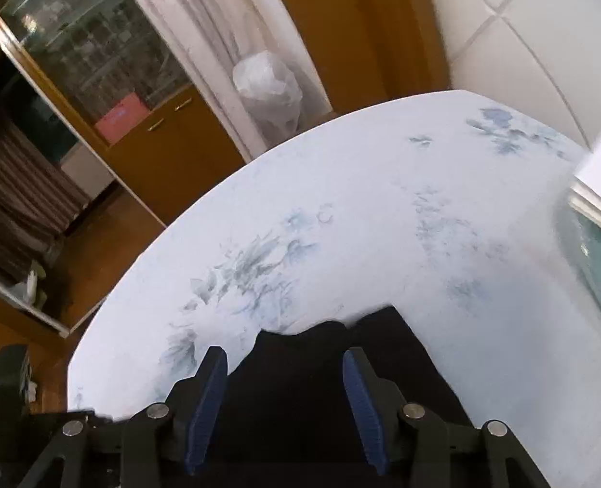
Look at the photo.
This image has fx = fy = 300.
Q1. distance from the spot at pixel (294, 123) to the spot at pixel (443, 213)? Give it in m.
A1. 1.12 metres.

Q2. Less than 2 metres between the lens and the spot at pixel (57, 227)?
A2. No.

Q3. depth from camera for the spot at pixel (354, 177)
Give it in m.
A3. 0.38 metres.

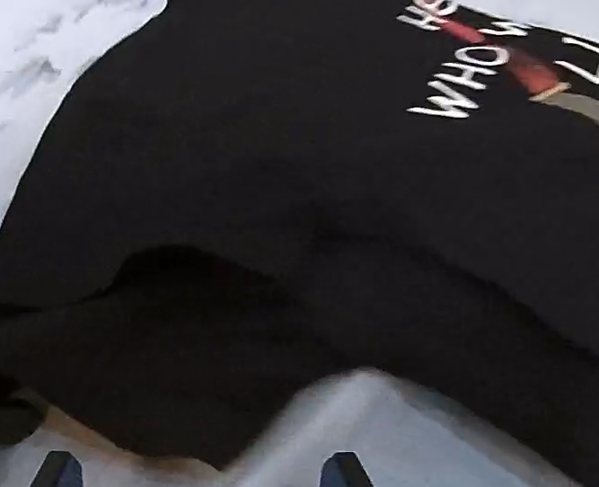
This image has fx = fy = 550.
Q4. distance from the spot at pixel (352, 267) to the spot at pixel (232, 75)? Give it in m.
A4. 0.12 metres.

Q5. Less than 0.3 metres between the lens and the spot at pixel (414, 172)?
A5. Yes.

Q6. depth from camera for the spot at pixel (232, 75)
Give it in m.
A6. 0.25 metres.

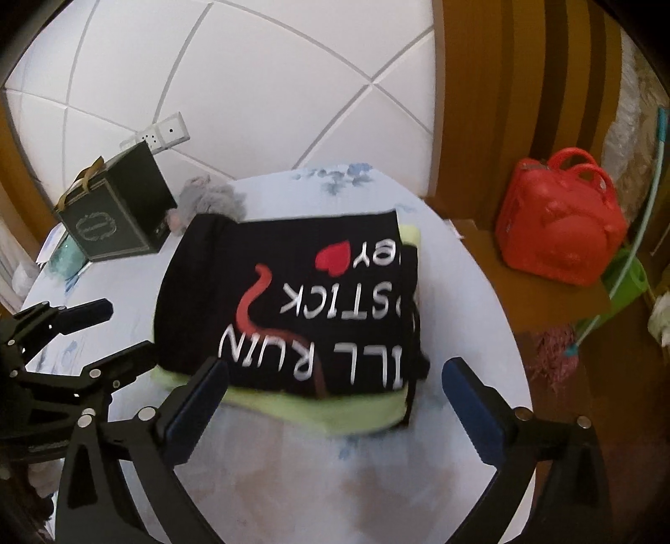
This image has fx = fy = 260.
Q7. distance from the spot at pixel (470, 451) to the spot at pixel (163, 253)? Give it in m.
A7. 0.51 metres.

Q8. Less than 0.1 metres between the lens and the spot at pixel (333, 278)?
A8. No.

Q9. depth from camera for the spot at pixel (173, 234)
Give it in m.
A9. 0.41 metres.

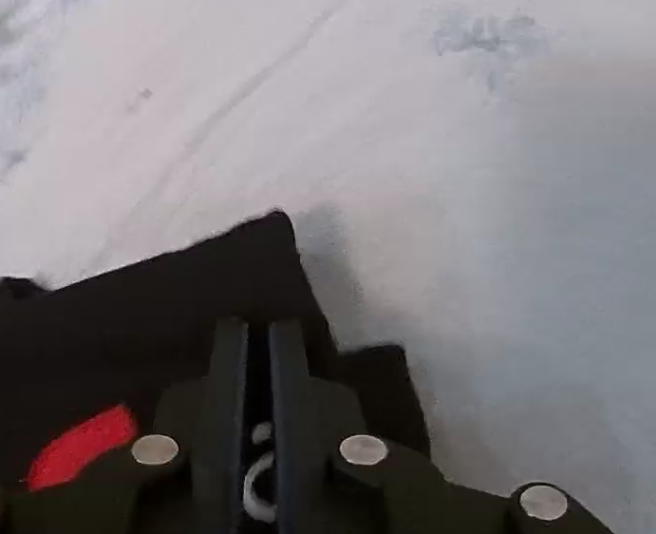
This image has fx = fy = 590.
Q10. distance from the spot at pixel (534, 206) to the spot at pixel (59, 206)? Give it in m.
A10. 0.15 metres.

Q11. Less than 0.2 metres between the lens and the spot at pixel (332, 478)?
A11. Yes.

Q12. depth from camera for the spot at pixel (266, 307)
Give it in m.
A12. 0.13 metres.

